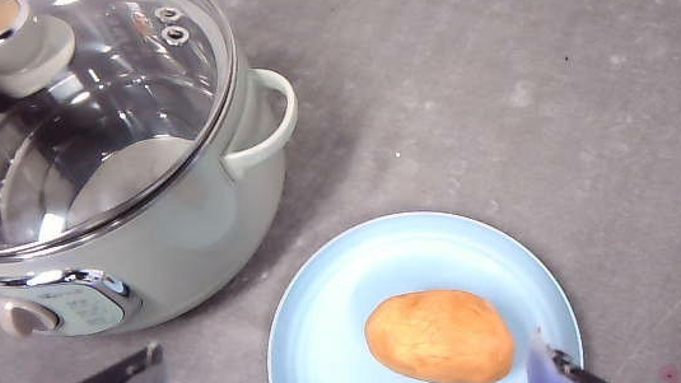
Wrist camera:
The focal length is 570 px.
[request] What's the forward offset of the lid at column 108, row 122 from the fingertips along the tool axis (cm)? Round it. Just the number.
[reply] 36
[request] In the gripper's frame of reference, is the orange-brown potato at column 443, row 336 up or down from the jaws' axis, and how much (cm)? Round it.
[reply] 10 down
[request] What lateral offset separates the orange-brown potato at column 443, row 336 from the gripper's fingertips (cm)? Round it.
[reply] 6 right
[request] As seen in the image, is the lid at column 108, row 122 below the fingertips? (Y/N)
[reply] N
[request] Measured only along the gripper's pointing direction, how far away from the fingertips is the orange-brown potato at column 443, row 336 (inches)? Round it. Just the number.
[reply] 7
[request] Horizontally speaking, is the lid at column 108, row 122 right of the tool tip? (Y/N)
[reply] N
